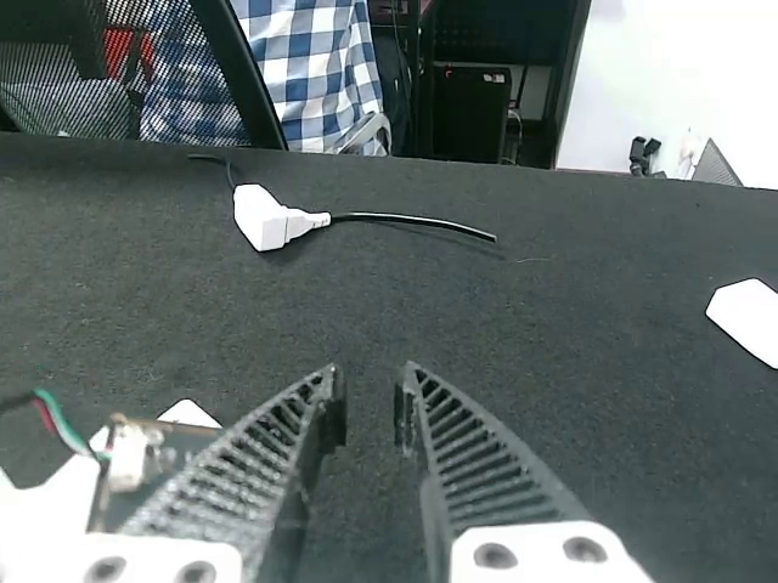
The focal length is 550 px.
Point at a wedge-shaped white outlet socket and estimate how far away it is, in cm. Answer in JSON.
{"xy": [263, 219], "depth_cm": 35.2}
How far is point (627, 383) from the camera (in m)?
0.271
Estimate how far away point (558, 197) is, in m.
0.389
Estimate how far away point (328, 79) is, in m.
0.797
